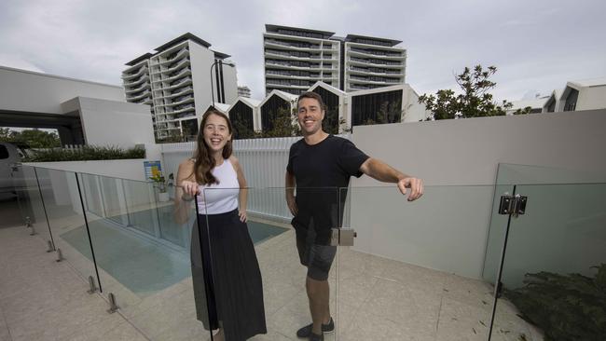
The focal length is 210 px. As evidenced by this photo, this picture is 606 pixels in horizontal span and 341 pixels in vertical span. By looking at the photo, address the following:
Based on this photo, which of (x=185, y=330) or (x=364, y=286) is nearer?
(x=185, y=330)

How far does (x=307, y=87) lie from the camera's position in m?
39.6

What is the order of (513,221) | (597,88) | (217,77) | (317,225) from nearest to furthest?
(317,225) → (513,221) → (597,88) → (217,77)

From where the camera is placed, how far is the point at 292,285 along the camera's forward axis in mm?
1693

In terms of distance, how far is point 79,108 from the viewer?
21.5 ft

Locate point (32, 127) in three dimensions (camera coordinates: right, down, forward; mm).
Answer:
(-10528, -1685, 8297)

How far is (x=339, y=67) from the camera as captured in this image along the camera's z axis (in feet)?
133

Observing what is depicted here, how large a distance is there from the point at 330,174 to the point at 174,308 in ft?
5.99

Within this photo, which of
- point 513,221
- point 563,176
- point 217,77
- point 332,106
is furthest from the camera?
point 217,77

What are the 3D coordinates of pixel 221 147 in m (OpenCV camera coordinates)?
(-0.51, -0.14, 1.33)

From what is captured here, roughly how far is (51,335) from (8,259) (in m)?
2.40

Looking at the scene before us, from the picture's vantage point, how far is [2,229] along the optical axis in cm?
412

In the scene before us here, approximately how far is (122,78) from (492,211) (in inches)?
2538

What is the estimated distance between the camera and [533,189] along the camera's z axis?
1583mm

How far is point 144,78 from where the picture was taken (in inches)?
1686

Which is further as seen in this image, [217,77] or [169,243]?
[217,77]

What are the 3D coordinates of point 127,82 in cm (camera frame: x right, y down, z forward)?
(-3826, -1918, 4647)

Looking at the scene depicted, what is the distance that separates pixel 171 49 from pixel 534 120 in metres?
48.3

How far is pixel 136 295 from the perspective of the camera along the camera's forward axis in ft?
6.65

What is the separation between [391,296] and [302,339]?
98 centimetres

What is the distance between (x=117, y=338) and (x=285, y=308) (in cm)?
137

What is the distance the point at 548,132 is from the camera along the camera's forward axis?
197cm

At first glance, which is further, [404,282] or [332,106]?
[332,106]
